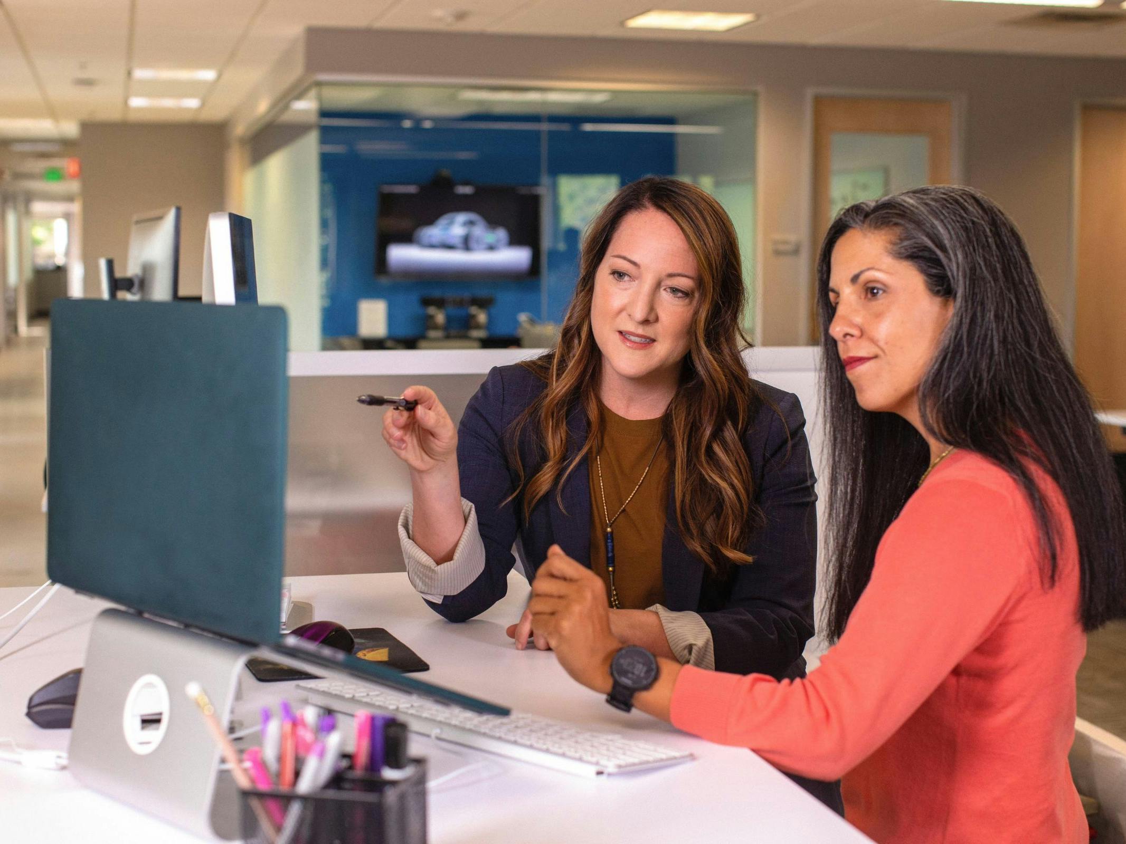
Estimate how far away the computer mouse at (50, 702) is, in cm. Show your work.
Edge pixels: (69, 670), (69, 728)
True size across the view ≈ 6.1 cm
Size in pixels = 728 - 670 = 58 px
Focal length ≈ 1190 px
Depth = focal length * true size / size in pixels = 1190 * 6.1 / 58 = 125.2 cm
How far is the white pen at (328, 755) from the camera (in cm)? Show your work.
Edge pixels: (336, 728), (323, 787)
True size across the view ≈ 4.0 cm
Size in pixels = sqrt((336 - 323)^2 + (787 - 728)^2) = 60 px
Depth = focal length * true size / size in pixels = 1190 * 4.0 / 60 = 79.3 cm
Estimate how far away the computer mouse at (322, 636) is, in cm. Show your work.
Edge pixels: (291, 631), (353, 650)
True size across the view ≈ 8.0 cm
Size in pixels = sqrt((353 - 291)^2 + (650 - 631)^2) = 65 px
Depth = focal length * true size / size in pixels = 1190 * 8.0 / 65 = 146.5 cm
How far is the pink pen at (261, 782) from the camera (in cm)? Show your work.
Edge pixels: (248, 748), (280, 826)
True size across the view ≈ 5.8 cm
Size in pixels = sqrt((280 - 248)^2 + (826 - 748)^2) = 84 px
Depth = focal length * true size / size in pixels = 1190 * 5.8 / 84 = 82.2 cm
